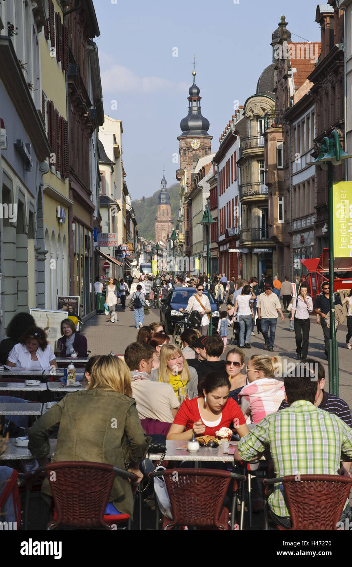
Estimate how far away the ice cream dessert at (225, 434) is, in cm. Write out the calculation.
Opposite edges: (215, 433), (232, 433)
True size ≈ 14.4 cm
Size in pixels = 232 − 215 = 17 px
Focal length ≈ 770 px
Distance from the camera = focal length × true size ÷ size in pixels = 770 × 14.4 ÷ 17 = 652.2 cm
